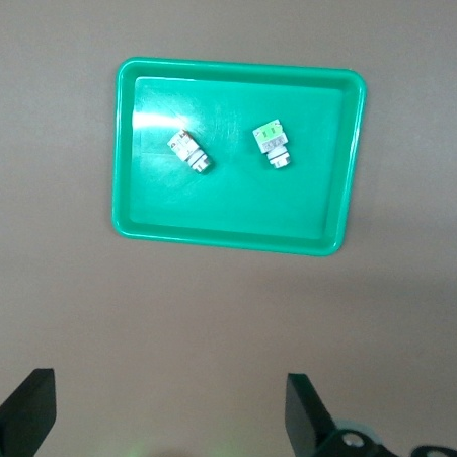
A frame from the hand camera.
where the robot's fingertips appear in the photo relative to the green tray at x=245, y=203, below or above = Below.
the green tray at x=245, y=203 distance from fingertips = 446 mm.
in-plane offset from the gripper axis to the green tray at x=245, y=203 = 84 mm right, 91 mm up.
